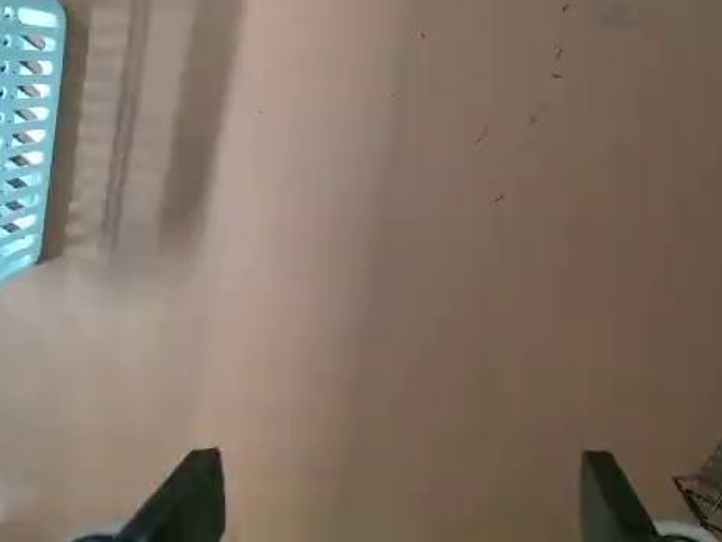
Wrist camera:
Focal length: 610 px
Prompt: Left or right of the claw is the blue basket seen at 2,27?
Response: left

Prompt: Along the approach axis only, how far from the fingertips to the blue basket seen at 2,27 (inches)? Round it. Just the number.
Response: 11

